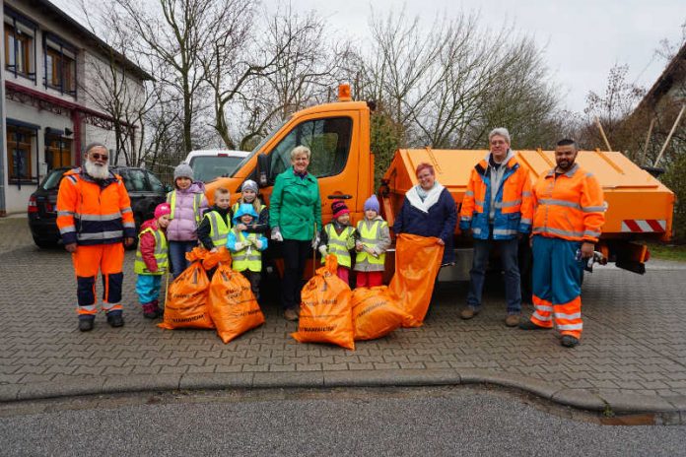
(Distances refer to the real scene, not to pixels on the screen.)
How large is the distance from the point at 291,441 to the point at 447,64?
16539 millimetres

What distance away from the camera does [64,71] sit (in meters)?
20.9

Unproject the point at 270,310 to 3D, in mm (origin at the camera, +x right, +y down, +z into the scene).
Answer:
(-833, 946, 5602)

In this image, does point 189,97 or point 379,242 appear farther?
point 189,97

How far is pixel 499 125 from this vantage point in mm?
17500

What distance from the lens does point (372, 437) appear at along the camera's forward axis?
292 centimetres

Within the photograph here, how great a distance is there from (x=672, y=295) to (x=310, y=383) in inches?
234

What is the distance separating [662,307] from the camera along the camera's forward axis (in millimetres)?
6234

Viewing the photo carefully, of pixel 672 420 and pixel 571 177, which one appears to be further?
pixel 571 177

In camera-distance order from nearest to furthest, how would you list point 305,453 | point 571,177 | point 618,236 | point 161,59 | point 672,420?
point 305,453 → point 672,420 → point 571,177 → point 618,236 → point 161,59

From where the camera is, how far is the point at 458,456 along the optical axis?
8.98 ft

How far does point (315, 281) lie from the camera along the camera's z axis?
448 centimetres

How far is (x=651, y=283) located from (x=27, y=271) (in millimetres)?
10078

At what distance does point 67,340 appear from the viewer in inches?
177

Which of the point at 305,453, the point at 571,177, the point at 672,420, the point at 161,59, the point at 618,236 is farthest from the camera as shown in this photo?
the point at 161,59

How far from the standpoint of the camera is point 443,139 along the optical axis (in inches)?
697

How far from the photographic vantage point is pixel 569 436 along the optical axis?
3.00 meters

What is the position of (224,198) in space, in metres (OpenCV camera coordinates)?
(-1.20, -0.30, 4.94)

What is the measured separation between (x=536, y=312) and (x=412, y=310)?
4.20 feet

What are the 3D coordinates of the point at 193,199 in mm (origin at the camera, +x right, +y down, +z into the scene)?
(-1555, -303, 5074)

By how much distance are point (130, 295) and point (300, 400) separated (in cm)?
381

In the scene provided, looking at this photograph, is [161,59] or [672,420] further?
[161,59]

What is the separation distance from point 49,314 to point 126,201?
5.35 ft
